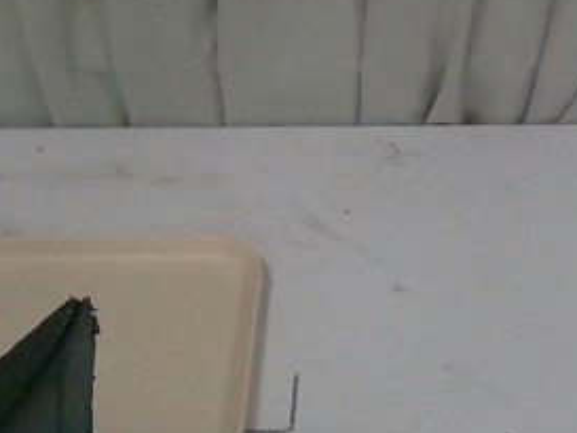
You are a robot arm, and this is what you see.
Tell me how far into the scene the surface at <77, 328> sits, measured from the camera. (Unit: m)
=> approximately 0.097 m
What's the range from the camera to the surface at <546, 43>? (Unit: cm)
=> approximately 56.4 cm
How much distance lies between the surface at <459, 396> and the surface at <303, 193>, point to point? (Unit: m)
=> approximately 0.190 m
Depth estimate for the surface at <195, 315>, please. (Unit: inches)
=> approximately 18.7 in
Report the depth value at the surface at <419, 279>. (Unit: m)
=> approximately 0.496 m
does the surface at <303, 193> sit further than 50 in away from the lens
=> nope
